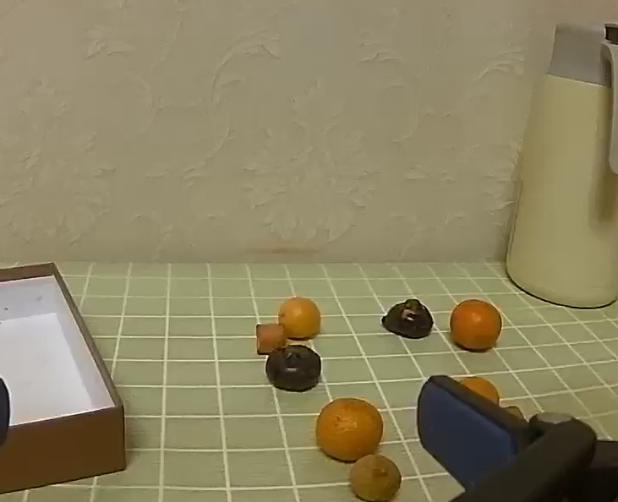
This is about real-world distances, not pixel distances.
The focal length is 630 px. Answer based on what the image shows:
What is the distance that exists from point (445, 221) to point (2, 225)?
1.545 ft

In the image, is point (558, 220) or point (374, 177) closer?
point (558, 220)

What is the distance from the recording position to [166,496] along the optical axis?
12.72 inches

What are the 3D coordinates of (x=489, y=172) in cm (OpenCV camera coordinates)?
(20.0, -8.4, 67.3)

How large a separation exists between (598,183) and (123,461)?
1.519 ft

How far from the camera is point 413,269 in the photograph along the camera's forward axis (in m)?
0.651

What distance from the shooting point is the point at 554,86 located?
0.554 metres

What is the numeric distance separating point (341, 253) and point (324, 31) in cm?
23.2

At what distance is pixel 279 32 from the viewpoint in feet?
1.892

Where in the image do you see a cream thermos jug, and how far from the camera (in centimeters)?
[583, 173], 54.3 centimeters

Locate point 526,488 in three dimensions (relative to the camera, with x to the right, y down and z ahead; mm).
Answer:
(30, 32, 78)

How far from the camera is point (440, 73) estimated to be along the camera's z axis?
62.2 centimetres

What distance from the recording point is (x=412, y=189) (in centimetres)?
66.3

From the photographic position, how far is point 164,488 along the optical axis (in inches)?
12.98

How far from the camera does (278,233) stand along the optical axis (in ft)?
2.136

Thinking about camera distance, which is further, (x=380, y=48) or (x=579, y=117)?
(x=380, y=48)

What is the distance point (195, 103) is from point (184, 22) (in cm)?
7.9

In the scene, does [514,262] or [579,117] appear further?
[514,262]
